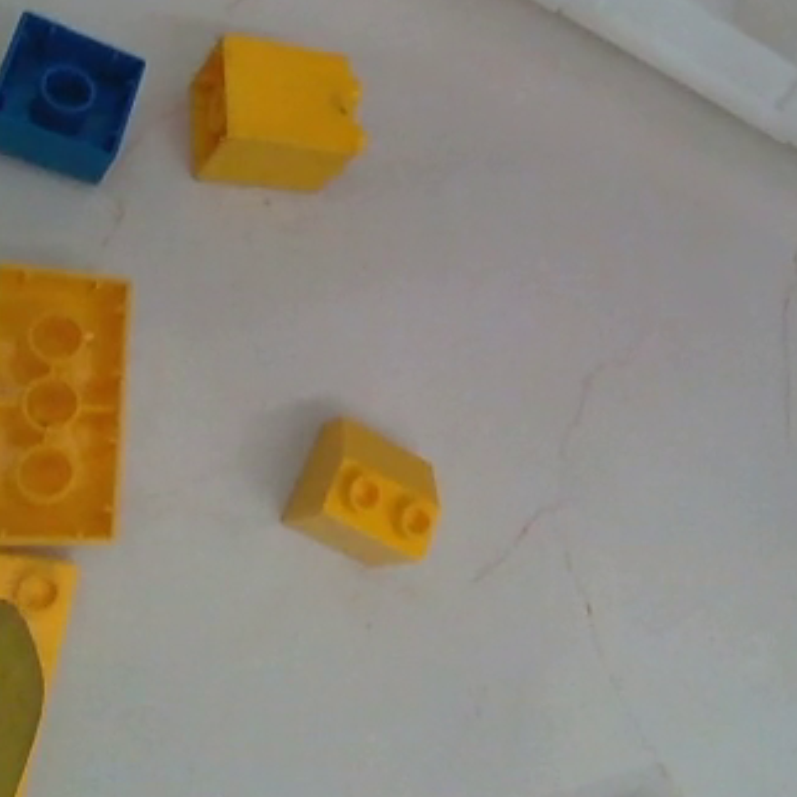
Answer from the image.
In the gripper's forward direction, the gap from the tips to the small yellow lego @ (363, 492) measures 5 in.
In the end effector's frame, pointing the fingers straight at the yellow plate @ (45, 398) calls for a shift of 4 in left and 2 in down.
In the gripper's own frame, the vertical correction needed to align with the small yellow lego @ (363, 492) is 3 in down.
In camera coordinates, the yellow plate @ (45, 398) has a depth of 9 in.
